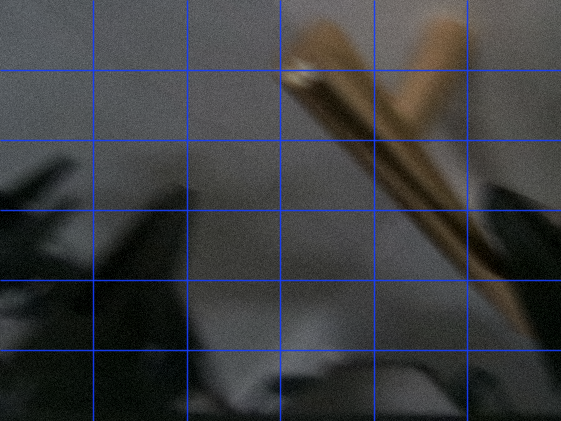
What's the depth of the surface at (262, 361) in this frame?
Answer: Approximately 94.1 centimeters.
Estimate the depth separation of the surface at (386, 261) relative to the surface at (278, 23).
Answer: Approximately 30.7 centimeters.
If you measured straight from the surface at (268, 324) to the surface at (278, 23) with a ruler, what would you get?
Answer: 61.9 centimeters
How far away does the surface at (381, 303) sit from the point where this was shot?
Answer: The camera is 80.0 centimeters from the surface at (381, 303).
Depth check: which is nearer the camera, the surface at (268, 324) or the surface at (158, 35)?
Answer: Closer: the surface at (158, 35)
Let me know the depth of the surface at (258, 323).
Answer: The depth is 85.6 centimeters.
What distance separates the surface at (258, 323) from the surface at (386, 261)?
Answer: Best guess: 31.4 centimeters.
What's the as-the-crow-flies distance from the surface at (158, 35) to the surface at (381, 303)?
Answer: ~63.5 centimeters
